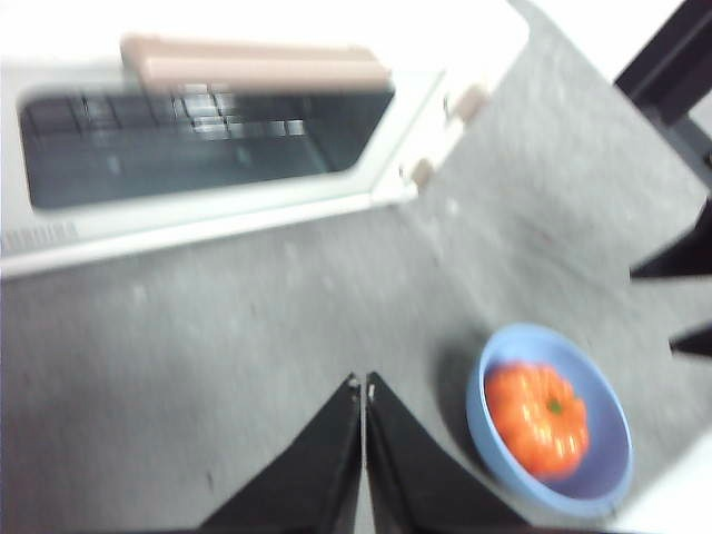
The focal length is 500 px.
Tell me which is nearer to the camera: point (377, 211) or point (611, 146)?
point (377, 211)

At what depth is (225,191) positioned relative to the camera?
1.163 feet

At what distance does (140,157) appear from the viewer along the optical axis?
387 millimetres

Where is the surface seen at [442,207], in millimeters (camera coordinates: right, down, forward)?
(84, -65, 546)

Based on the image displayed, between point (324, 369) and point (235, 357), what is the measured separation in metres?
0.066

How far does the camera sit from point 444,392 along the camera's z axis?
41.4 cm

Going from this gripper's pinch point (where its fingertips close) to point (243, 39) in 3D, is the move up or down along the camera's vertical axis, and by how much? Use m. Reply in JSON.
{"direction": "up", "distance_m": 0.136}

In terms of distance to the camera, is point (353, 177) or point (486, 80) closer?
point (486, 80)

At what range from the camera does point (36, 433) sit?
285 mm

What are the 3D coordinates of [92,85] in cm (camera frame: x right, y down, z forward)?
(-11.6, -7.8, 21.8)

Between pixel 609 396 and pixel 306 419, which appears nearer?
pixel 306 419

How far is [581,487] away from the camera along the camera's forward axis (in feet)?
1.234

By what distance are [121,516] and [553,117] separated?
2.461 ft

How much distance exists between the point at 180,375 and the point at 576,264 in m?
0.454

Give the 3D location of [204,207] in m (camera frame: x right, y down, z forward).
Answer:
(-0.113, -0.042, 0.356)

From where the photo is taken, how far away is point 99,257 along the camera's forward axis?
13.94 inches

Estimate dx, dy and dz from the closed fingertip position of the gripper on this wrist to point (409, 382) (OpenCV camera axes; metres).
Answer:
(0.035, 0.063, 0.283)

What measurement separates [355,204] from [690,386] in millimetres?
415

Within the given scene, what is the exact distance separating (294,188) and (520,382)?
0.740 feet

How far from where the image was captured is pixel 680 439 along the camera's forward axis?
0.494 m

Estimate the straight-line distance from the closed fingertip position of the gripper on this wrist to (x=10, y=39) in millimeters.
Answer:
180

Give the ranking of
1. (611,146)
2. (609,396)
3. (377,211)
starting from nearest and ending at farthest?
(609,396)
(377,211)
(611,146)

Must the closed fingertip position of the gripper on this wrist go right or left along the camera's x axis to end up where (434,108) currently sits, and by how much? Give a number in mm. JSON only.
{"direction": "right", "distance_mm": 52}

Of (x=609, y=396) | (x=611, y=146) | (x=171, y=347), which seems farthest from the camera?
(x=611, y=146)

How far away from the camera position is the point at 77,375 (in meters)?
0.310

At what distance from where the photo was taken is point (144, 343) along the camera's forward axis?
1.104 feet

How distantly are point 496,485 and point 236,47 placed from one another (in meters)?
0.348
